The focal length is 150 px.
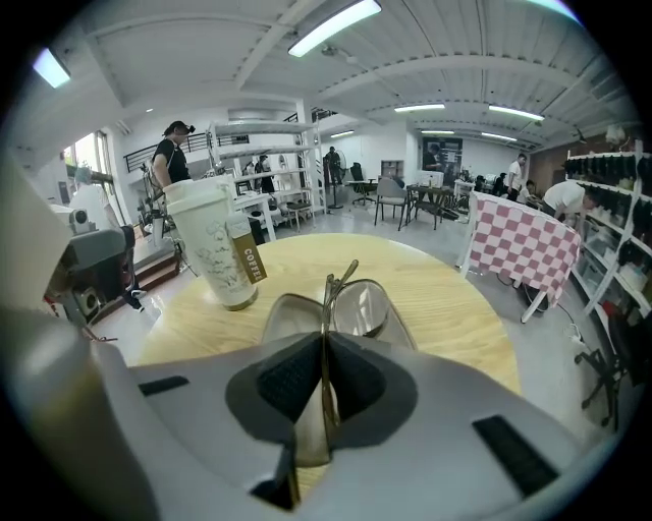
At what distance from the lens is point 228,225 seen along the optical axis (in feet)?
0.540

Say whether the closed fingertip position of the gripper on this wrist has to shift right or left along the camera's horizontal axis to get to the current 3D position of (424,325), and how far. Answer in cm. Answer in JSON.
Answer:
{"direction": "right", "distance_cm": 14.1}

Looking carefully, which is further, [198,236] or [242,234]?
[242,234]

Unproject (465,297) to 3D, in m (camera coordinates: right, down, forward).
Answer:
(0.234, 0.066, 0.200)

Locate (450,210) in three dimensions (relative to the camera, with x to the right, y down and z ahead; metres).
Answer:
(3.176, -1.210, 3.148)

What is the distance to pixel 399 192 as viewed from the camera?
199.5cm

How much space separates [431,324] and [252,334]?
246 millimetres

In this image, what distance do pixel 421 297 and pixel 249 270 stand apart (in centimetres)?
26.3

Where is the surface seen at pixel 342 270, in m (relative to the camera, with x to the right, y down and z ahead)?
(0.036, 0.025, 0.306)

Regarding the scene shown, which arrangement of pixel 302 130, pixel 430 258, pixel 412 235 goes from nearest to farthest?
1. pixel 430 258
2. pixel 412 235
3. pixel 302 130

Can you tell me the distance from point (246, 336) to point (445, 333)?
26.8 centimetres

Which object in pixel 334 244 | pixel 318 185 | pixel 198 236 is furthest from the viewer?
pixel 318 185

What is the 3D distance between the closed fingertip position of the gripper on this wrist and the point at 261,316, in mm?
144

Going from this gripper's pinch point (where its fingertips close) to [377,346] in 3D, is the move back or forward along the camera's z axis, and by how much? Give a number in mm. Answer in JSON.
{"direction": "back", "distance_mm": 32}

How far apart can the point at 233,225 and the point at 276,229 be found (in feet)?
9.103

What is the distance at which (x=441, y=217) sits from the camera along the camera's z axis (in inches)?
98.53

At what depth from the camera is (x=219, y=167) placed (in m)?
1.278

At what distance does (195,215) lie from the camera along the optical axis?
134mm

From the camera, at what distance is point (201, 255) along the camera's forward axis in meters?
0.160

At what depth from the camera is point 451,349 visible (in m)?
0.137

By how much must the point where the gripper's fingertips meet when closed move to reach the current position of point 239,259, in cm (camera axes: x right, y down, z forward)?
(-10.9, -5.0, 8.7)

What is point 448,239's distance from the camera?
75.12 inches

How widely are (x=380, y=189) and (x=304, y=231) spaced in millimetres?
1435

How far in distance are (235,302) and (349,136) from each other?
6.187 m

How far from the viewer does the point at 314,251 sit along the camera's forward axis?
38.1 cm

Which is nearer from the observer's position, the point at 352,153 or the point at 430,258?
the point at 430,258

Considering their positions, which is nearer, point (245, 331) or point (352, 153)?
point (245, 331)
